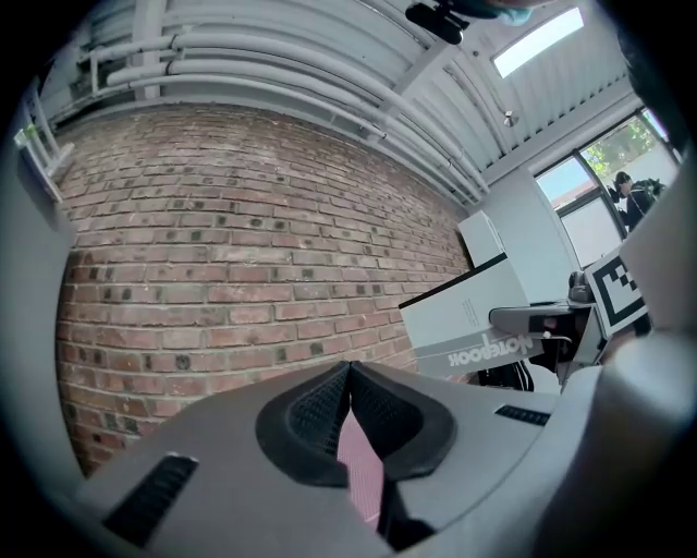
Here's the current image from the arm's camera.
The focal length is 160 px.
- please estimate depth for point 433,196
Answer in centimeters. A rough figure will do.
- 146 cm.
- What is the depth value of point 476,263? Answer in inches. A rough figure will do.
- 48 in.
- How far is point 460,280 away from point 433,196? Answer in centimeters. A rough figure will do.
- 167 cm.
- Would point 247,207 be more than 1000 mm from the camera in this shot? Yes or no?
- No.
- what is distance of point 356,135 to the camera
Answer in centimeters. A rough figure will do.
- 112 cm.
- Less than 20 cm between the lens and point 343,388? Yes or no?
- Yes.
